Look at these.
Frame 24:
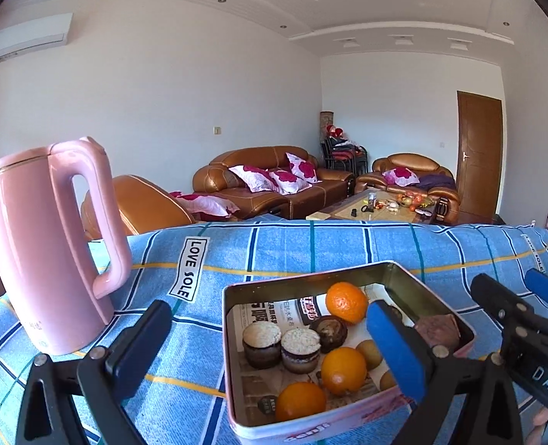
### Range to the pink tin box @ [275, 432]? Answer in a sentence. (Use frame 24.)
From where the picture was taken, the pink tin box @ [275, 432] is about 0.09 meters away.

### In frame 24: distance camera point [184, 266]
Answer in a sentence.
Seen from the camera, point [184, 266] lies at a depth of 0.29 meters.

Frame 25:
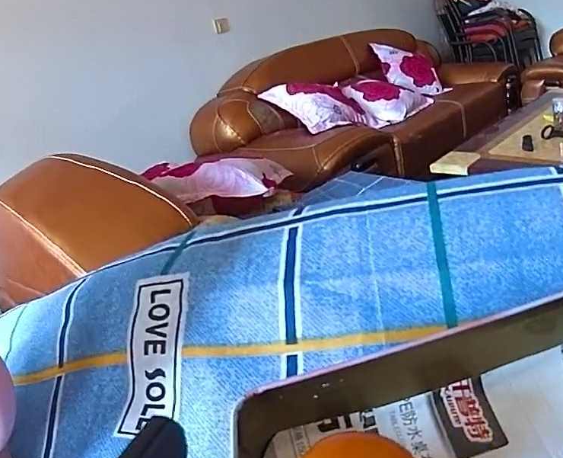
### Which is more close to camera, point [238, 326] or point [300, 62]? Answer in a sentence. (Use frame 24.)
Measured from the camera, the closer of point [238, 326] and point [300, 62] is point [238, 326].

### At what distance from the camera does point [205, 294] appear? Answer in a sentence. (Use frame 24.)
The z-distance from the camera to point [205, 294] is 0.26 meters.

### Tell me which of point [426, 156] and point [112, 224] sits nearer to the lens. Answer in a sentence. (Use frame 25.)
Weighing point [426, 156] against point [112, 224] for camera distance, the nearer is point [112, 224].

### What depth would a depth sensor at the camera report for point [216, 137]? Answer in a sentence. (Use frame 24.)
The z-distance from the camera to point [216, 137] is 2.51 meters.

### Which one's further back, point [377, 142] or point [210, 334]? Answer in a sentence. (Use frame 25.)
When point [377, 142] and point [210, 334] are compared by camera distance, the farther is point [377, 142].

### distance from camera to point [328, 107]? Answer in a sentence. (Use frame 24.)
Seen from the camera, point [328, 107] lies at a depth of 4.06 meters.

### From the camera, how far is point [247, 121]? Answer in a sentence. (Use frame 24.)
Point [247, 121] is at a depth of 2.81 meters.

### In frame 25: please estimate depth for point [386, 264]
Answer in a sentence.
The range from the camera to point [386, 264] is 0.23 meters.

